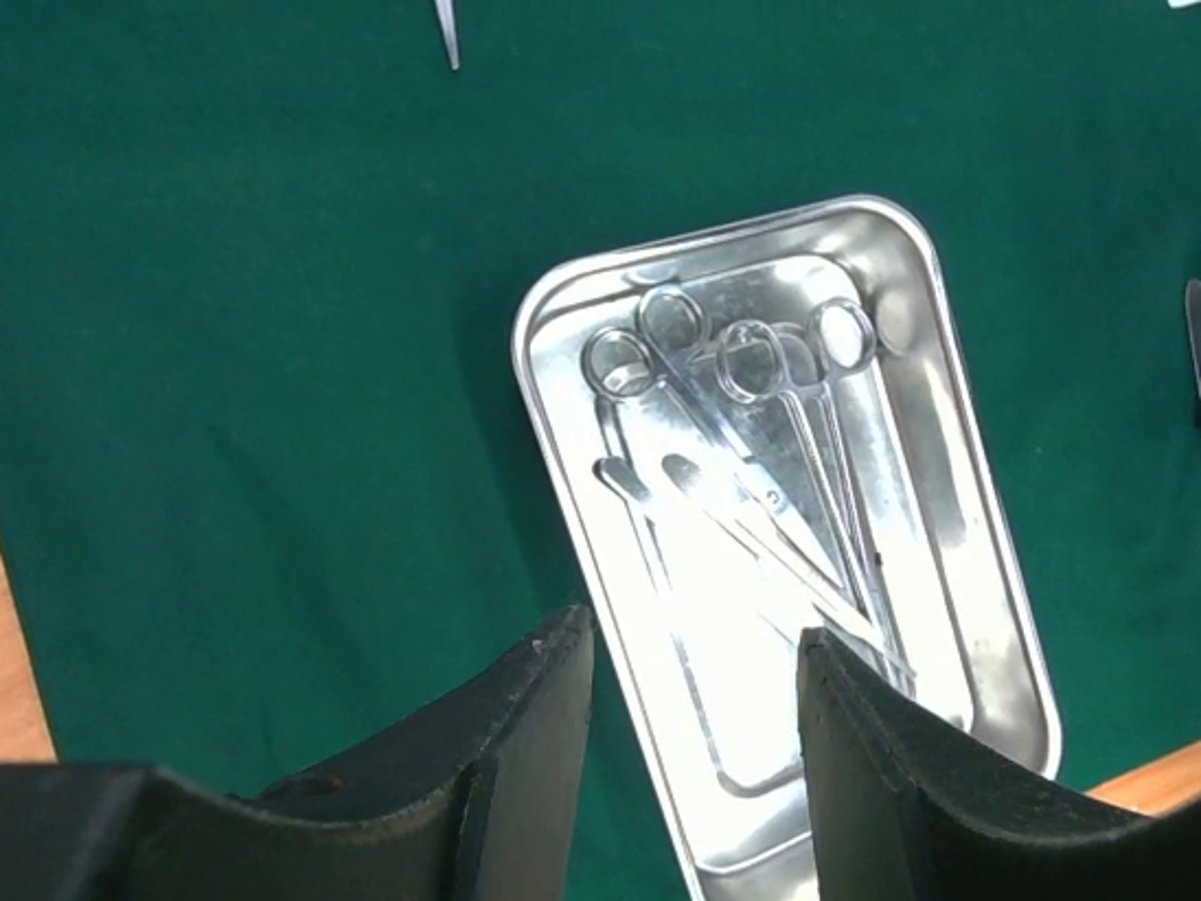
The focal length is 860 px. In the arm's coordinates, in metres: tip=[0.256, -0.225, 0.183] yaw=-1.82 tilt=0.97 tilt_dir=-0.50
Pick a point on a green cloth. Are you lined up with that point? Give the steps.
Green cloth: pixel (270, 231)
Where the gripper would land if lowered vertically: (538, 604)
Offset right in the image ~ -0.093 m
Offset up in the image ~ 0.121 m
Image right, in the arm's axes = (cos(yaw), sin(yaw)) = (cos(-1.82), sin(-1.82)) = (-0.247, -0.969)
Image up, in the arm's axes = (-sin(yaw), cos(yaw)) = (0.969, -0.247)
Move = offset right * image right + offset up * image up = -0.093 * (-0.247, -0.969) + 0.121 * (0.969, -0.247) = (0.140, 0.060) m
New position = tip + move = (0.256, -0.225) + (0.140, 0.060) = (0.396, -0.165) m
Length of the move = sqrt(0.140**2 + 0.060**2) = 0.152 m
Lined up (within 0.02 m)? 0.152 >= 0.02, so no
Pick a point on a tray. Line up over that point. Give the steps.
Tray: pixel (757, 483)
Where the gripper would land if lowered vertically: (538, 604)
Offset right in the image ~ 0.084 m
Offset up in the image ~ 0.048 m
Image right, in the arm's axes = (cos(yaw), sin(yaw)) = (cos(-1.82), sin(-1.82)) = (-0.247, -0.969)
Image up, in the arm's axes = (-sin(yaw), cos(yaw)) = (0.969, -0.247)
Move = offset right * image right + offset up * image up = 0.084 * (-0.247, -0.969) + 0.048 * (0.969, -0.247) = (0.026, -0.093) m
New position = tip + move = (0.256, -0.225) + (0.026, -0.093) = (0.282, -0.318) m
Length of the move = sqrt(0.026**2 + (-0.093)**2) = 0.097 m
Lined up to begin with (within 0.02 m)? 0.097 >= 0.02, so no
